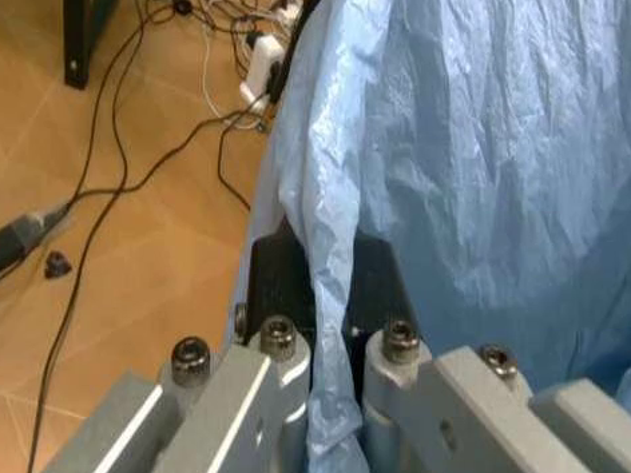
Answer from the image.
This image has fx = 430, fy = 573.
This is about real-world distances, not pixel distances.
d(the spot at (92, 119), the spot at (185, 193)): 28.9 centimetres
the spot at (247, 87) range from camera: 137.6 centimetres
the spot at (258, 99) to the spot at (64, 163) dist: 59.2 centimetres
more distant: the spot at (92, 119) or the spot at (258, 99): the spot at (258, 99)
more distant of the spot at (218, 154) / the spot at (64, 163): the spot at (218, 154)
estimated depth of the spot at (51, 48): 116.0 centimetres
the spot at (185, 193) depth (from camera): 110.6 centimetres
